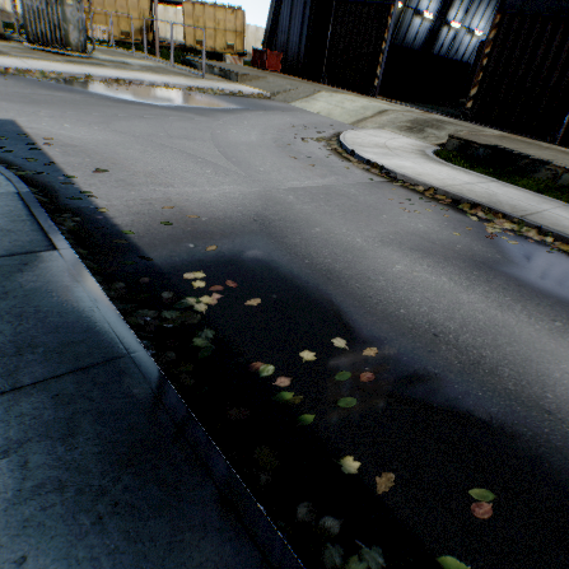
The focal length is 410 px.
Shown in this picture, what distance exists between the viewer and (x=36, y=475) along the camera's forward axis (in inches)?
84.6

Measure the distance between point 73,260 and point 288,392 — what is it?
2.52m

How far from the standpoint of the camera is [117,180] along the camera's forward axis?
697cm

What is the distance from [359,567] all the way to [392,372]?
1.72 metres

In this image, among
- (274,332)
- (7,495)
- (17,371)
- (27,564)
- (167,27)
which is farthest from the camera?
(167,27)

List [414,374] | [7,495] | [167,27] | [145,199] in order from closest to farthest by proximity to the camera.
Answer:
[7,495], [414,374], [145,199], [167,27]

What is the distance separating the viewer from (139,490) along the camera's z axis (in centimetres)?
213

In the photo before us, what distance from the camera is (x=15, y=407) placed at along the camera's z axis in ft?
8.23

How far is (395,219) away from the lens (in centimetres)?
727

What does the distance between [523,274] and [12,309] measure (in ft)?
20.6

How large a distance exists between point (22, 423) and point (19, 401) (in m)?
0.19

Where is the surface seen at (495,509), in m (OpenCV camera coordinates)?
(1.36, 1.45, 2.45)

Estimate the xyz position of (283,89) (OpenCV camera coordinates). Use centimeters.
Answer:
(2, -1006, 2176)

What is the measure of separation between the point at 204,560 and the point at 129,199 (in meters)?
5.45

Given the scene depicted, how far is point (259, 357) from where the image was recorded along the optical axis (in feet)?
11.5

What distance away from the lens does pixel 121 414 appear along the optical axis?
2550 mm

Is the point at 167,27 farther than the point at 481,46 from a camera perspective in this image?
Yes

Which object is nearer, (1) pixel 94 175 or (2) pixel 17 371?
(2) pixel 17 371

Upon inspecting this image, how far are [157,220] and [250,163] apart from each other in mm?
4008

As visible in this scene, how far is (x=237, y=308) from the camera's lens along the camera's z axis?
4101 mm

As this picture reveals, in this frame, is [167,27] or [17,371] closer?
[17,371]

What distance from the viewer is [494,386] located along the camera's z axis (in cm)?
353

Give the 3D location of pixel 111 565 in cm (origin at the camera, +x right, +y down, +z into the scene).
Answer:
(-77, 126, 181)
